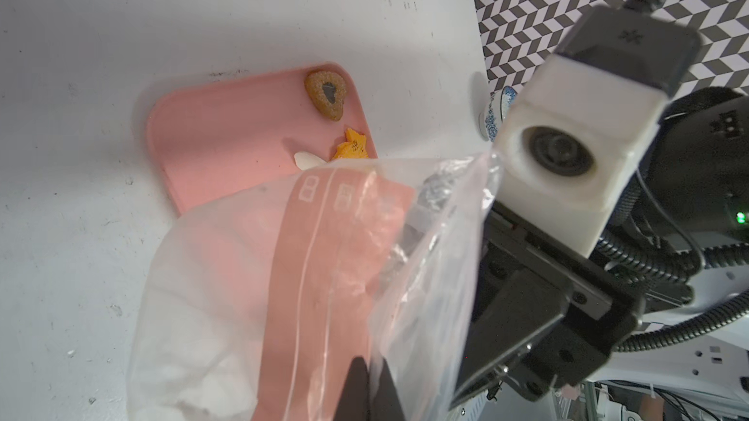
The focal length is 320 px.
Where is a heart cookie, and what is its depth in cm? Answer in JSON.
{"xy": [326, 100], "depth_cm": 35.2}
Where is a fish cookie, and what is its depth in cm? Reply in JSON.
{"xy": [351, 147], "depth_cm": 36.8}
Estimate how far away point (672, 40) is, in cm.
8.1
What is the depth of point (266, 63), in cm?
31.6
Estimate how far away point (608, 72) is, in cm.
8.2
